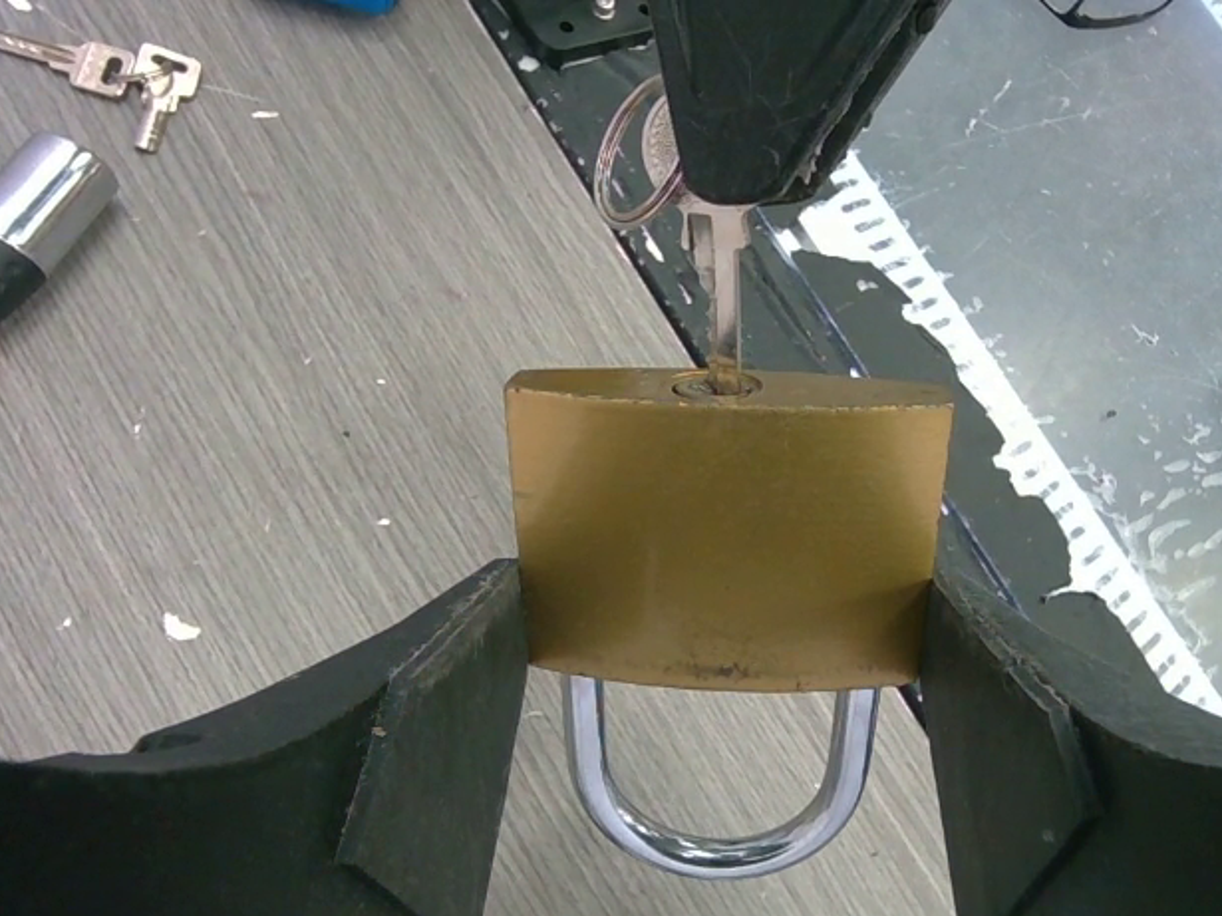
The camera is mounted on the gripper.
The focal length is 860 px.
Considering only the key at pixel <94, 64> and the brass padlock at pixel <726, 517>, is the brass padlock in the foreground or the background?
the foreground
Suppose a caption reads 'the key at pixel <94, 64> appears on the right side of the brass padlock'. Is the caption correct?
no
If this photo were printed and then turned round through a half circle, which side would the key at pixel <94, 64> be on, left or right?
right
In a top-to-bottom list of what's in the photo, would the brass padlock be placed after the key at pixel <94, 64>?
yes
